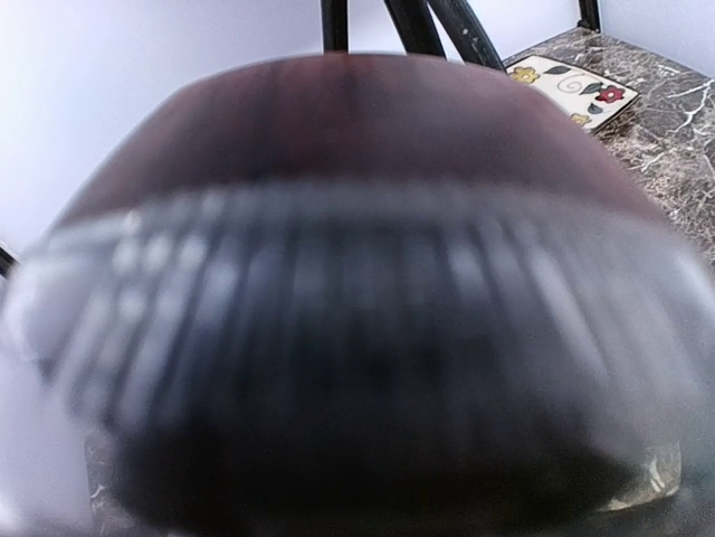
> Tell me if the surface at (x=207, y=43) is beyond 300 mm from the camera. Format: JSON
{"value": true}
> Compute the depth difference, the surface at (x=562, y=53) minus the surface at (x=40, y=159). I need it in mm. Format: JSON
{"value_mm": 67}
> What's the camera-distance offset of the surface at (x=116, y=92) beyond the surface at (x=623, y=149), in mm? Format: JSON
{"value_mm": 86}
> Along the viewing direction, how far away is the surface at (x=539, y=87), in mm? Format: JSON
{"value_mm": 460}
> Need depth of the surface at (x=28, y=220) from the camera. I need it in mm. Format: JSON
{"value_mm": 487}
